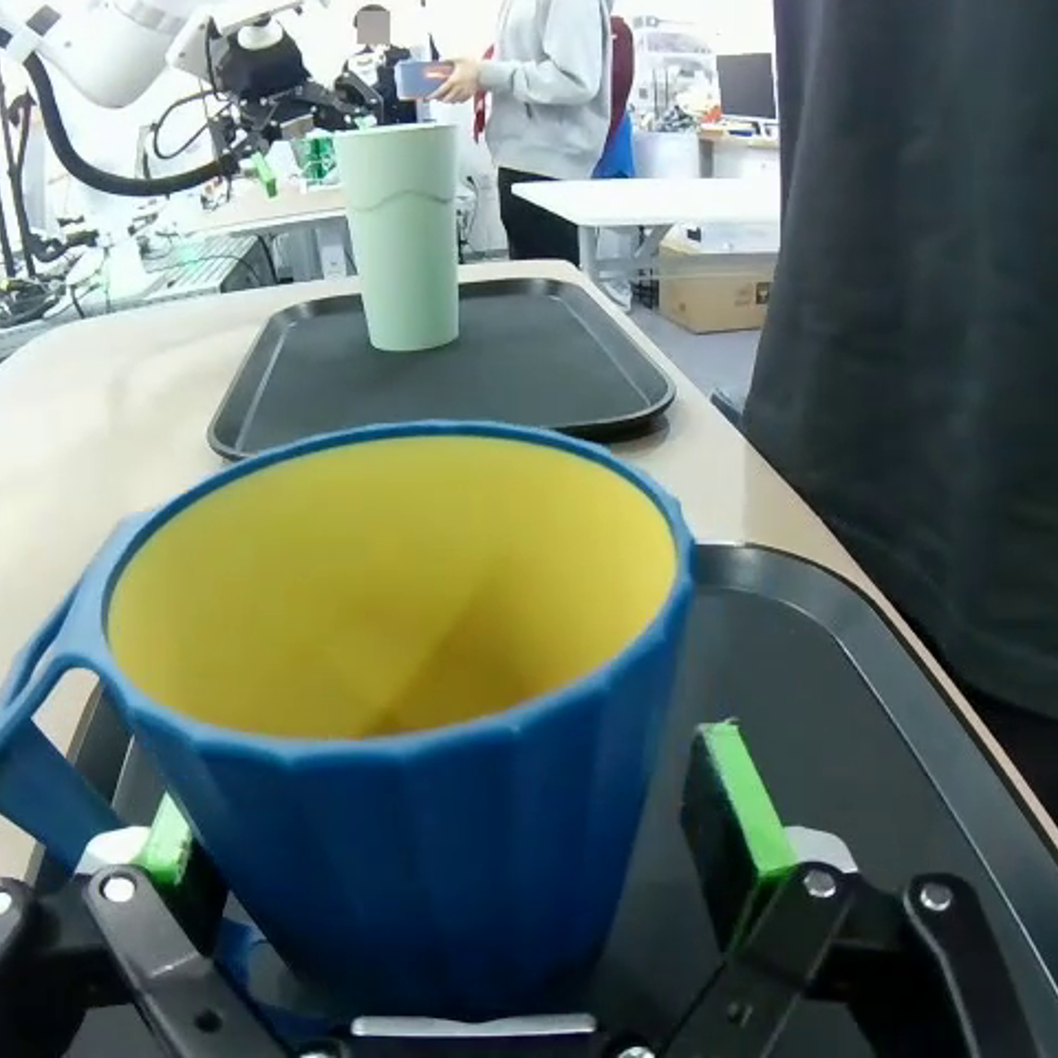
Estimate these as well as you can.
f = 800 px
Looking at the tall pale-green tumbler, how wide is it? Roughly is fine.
7 centimeters.
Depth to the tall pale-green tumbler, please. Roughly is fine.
49 centimeters.
